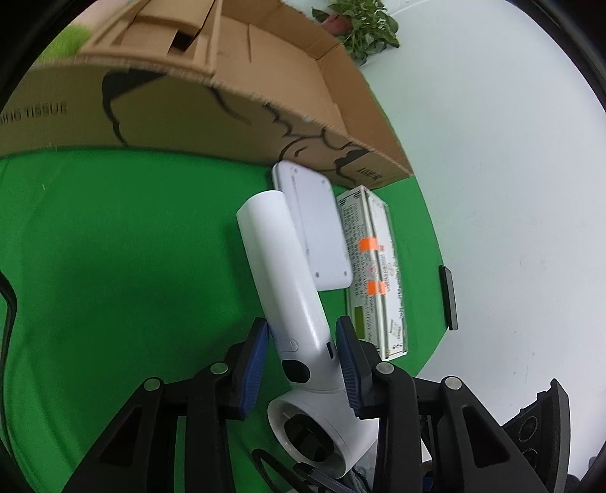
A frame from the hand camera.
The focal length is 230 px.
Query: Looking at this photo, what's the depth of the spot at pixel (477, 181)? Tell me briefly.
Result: 0.593 m or so.
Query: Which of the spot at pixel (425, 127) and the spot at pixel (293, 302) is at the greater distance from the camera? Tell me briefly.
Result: The spot at pixel (425, 127) is the farther one.
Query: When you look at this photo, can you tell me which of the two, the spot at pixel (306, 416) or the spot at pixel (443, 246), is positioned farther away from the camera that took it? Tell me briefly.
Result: The spot at pixel (443, 246) is further away.
